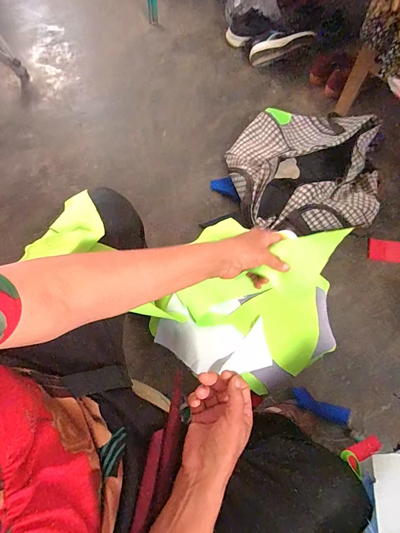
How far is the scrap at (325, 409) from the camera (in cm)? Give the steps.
Edges: (292, 394), (349, 420)
Actual size ~ 16.0 cm
Apparent size = sqrt((349 - 292)**2 + (420 - 394)**2) = 63 px
Focal length ~ 310 px
Depth = focal length * actual size / apparent size = 310 * 16.0 / 63 = 78.7 cm
